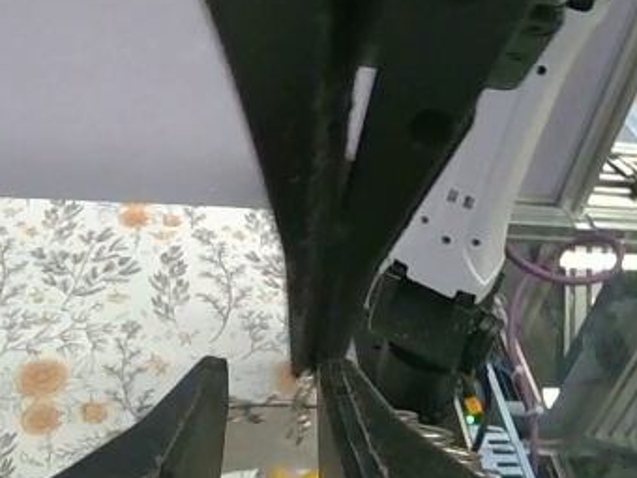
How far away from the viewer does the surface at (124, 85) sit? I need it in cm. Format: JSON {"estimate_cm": 73}
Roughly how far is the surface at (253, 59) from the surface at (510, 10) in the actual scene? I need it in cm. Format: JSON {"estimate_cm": 4}
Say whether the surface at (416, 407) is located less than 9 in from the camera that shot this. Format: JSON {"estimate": false}
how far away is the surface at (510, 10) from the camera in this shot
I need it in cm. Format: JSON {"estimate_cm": 10}
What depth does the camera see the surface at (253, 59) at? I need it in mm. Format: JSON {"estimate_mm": 117}
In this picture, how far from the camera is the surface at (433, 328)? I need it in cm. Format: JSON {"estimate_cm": 49}
